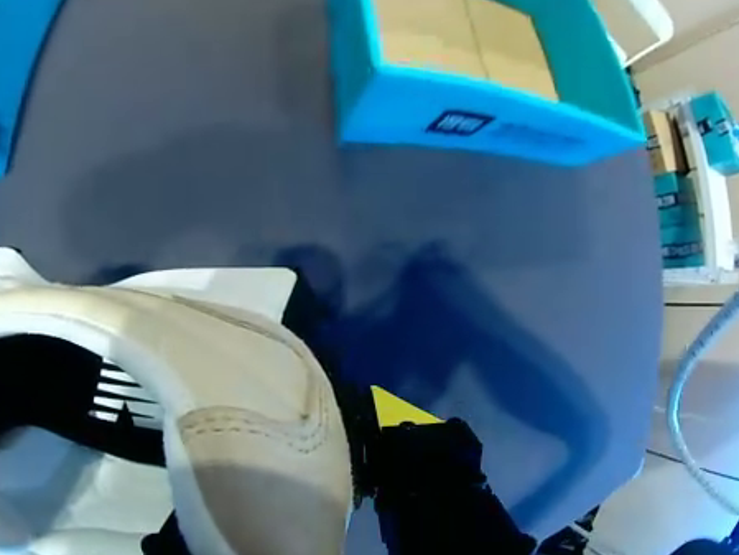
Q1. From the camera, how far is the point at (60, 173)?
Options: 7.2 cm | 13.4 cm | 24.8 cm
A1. 24.8 cm

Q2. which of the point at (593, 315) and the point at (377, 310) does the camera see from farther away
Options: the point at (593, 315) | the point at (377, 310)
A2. the point at (593, 315)

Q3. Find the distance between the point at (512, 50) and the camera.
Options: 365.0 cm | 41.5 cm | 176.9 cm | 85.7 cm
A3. 41.5 cm

